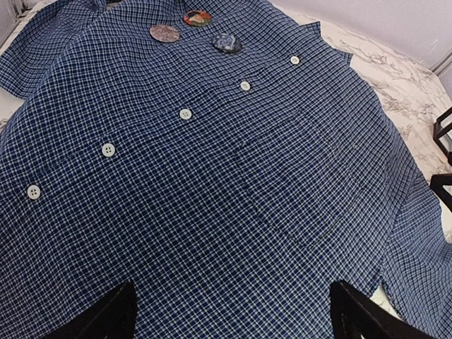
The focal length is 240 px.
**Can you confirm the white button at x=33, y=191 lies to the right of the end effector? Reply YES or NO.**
NO

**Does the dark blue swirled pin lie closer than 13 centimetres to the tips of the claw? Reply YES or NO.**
NO

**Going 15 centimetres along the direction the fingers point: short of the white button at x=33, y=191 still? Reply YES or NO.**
NO

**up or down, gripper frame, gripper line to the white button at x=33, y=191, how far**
0.6 centimetres up

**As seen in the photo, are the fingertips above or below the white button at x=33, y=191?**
below

